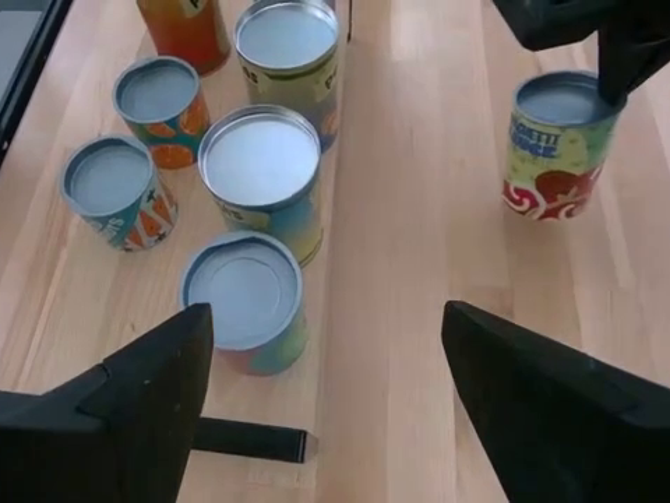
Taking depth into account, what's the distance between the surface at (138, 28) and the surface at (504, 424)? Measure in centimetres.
55.5 centimetres
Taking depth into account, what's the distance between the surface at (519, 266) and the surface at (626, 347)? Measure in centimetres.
9.2 centimetres
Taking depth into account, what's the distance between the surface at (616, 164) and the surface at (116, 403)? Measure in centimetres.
46.3 centimetres
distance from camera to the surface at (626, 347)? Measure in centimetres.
35.1 centimetres
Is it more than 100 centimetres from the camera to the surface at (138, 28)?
no
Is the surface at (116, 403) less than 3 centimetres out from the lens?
no
